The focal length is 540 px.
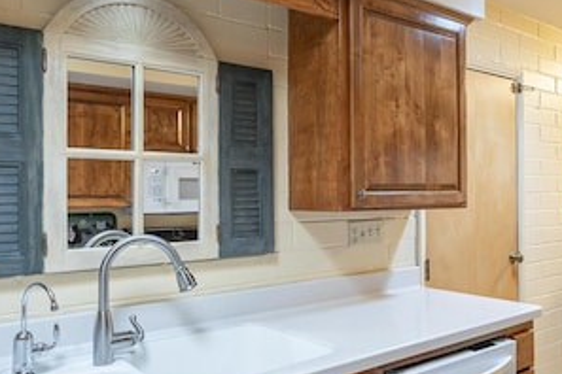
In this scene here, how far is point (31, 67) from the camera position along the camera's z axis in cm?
154

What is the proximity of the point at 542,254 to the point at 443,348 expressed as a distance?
5.90ft

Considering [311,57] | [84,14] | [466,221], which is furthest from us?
[466,221]

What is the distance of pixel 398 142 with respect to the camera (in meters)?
1.93

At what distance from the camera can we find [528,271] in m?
2.90

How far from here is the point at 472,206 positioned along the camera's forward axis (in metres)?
2.65

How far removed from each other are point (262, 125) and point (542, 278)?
2.03 metres

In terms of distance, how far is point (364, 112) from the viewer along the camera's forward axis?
1.84 meters

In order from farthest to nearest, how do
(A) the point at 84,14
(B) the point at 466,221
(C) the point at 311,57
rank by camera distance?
(B) the point at 466,221 > (C) the point at 311,57 > (A) the point at 84,14

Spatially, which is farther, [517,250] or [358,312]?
[517,250]

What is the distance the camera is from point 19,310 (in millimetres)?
1504

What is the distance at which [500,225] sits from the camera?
2792mm

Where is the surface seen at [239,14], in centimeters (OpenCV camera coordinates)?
(-13, -59, 191)

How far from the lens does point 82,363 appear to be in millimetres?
1489

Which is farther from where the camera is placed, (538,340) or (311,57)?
(538,340)

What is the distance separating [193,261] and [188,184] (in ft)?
0.82

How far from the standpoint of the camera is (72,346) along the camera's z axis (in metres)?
1.54

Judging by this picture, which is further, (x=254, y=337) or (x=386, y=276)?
(x=386, y=276)

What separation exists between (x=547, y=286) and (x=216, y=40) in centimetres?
237

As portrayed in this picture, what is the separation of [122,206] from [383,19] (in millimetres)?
1082

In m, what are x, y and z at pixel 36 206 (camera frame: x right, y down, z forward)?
(-0.64, 0.06, 1.54)

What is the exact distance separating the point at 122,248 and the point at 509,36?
2.38 metres

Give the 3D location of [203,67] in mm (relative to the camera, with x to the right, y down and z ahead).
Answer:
(-241, -388, 1819)
